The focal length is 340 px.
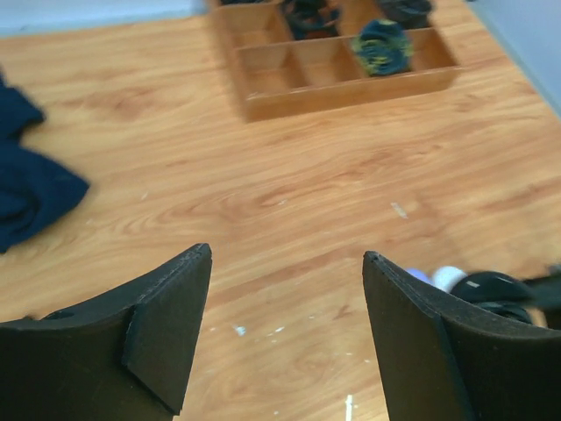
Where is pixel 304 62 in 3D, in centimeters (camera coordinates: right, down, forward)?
(2.8, -23.0, 51.9)

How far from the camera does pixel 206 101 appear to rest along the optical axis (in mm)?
475

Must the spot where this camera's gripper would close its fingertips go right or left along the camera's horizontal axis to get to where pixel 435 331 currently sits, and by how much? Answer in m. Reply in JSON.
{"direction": "right", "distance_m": 0.034}

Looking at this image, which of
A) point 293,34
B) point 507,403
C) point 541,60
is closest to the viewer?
point 507,403

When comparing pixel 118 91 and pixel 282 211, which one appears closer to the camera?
pixel 282 211

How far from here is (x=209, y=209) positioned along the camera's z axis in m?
0.410

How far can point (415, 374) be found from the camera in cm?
8.7

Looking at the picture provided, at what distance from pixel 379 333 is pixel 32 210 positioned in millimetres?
353

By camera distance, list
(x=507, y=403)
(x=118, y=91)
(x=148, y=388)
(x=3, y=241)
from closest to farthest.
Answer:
1. (x=507, y=403)
2. (x=148, y=388)
3. (x=3, y=241)
4. (x=118, y=91)

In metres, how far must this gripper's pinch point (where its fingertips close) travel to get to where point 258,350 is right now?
0.240

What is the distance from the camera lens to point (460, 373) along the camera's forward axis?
64 millimetres

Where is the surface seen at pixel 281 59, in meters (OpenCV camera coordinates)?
(-0.006, -0.226, 0.499)

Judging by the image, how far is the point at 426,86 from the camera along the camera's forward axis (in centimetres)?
53.6

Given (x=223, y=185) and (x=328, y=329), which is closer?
(x=328, y=329)

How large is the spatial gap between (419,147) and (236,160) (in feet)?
0.882

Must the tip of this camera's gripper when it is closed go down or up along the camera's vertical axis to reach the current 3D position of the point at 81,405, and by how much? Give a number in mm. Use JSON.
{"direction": "down", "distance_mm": 18}

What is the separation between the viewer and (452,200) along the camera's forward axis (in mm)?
473

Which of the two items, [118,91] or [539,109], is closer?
[118,91]

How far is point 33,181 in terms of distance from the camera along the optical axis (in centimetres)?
33.1

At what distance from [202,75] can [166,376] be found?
472 millimetres

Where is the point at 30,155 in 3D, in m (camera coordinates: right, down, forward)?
(-0.260, -0.059, 0.344)

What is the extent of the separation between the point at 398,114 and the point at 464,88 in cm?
15.1

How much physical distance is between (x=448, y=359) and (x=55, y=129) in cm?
49.4

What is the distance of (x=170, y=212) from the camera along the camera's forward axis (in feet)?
1.312

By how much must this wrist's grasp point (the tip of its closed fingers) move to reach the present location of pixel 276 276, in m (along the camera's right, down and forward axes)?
(-0.010, 0.053, 0.240)

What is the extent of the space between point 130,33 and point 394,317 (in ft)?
1.864

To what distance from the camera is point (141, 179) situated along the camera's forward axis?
16.21 inches
